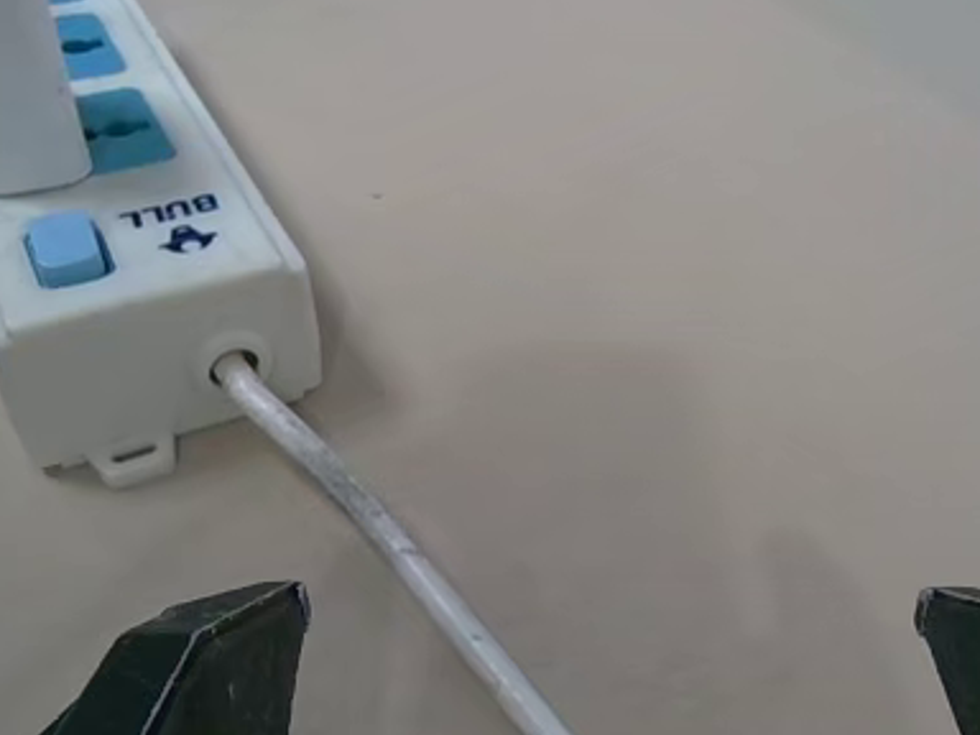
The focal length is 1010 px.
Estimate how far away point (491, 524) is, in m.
0.193
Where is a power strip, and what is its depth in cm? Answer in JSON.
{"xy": [121, 279], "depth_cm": 17.6}
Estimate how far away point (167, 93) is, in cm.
22.1
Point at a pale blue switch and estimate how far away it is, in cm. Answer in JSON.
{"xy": [70, 253], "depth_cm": 17.4}
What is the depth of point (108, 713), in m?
0.068
